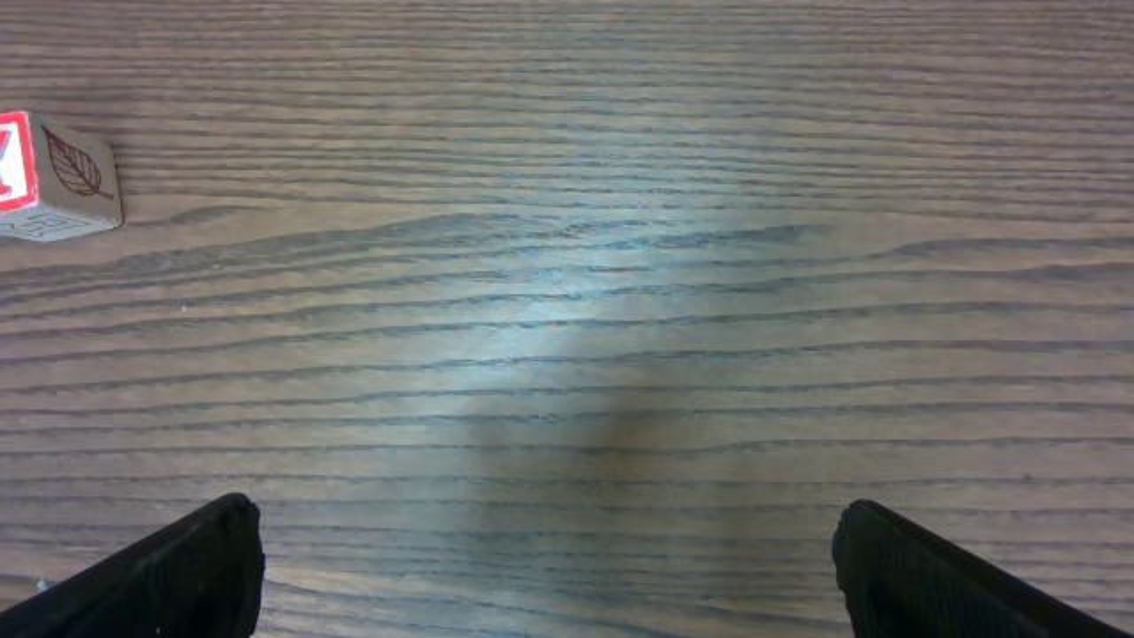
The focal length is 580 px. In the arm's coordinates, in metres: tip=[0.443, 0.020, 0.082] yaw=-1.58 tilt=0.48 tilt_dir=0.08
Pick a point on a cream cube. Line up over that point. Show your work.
Cream cube: pixel (61, 197)
Going straight down, the gripper lands at: (574, 440)
Gap right in the image ~ -0.158 m
Gap up in the image ~ 0.074 m
Image right, in the arm's axes = (cos(yaw), sin(yaw)) = (cos(-1.58), sin(-1.58)) = (-0.009, -1.000)
Image up, in the arm's axes = (-sin(yaw), cos(yaw)) = (1.000, -0.009)
Move = gap right * image right + gap up * image up = -0.158 * (-0.009, -1.000) + 0.074 * (1.000, -0.009) = (0.075, 0.157) m
Goal = tip + move = (0.443, 0.020) + (0.075, 0.157) = (0.518, 0.177) m
Distance to move = sqrt(0.075**2 + 0.157**2) = 0.174 m
Lined up to begin with (within 0.02 m)? 0.174 >= 0.02, so no
